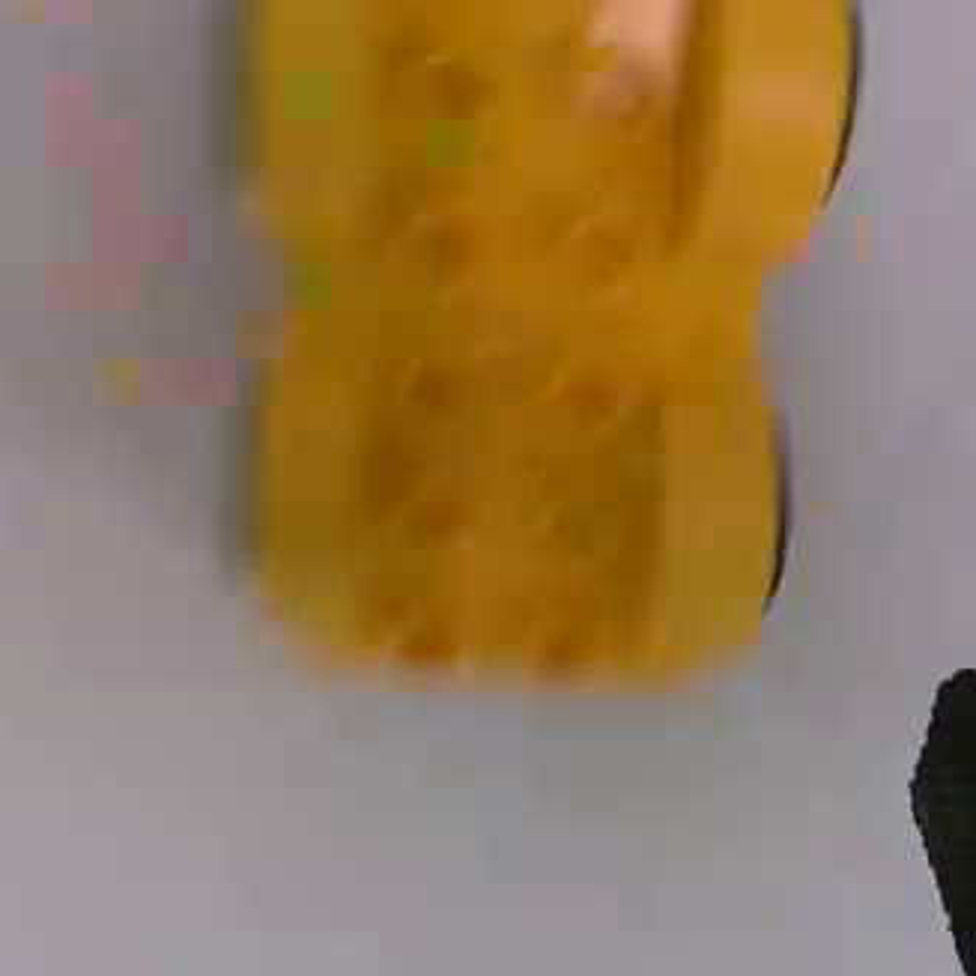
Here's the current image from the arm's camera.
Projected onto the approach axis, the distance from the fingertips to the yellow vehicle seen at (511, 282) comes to 0.037 meters.
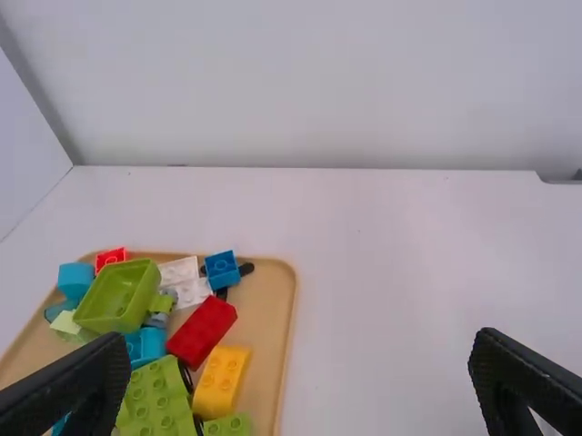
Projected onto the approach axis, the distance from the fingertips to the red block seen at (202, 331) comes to 0.177 meters.
